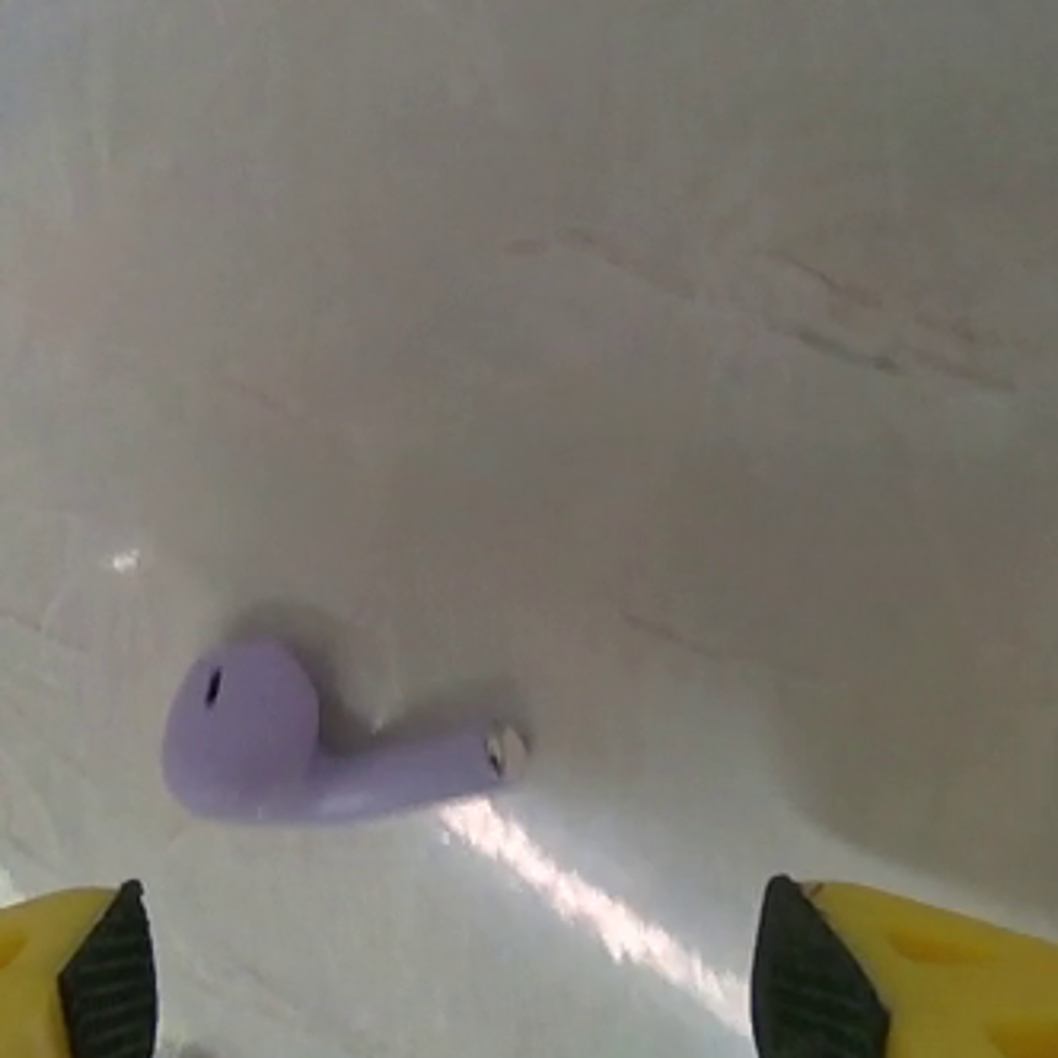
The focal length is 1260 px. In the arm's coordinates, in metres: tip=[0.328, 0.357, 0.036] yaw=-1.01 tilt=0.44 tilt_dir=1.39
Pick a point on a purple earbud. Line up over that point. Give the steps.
Purple earbud: pixel (243, 760)
Where the gripper would land: (529, 829)
Offset right in the image: about -0.025 m
Offset up in the image: about 0.007 m
Image right, in the arm's axes = (cos(yaw), sin(yaw)) = (cos(-1.01), sin(-1.01)) = (0.532, -0.847)
Image up, in the arm's axes = (-sin(yaw), cos(yaw)) = (0.847, 0.532)
Move = offset right * image right + offset up * image up = -0.025 * (0.532, -0.847) + 0.007 * (0.847, 0.532) = (-0.007, 0.025) m
Goal = tip + move = (0.328, 0.357) + (-0.007, 0.025) = (0.321, 0.382) m
Length of the move = sqrt((-0.007)^2 + 0.025^2) = 0.026 m
Lined up already (within 0.02 m)? 0.026 >= 0.02, so no
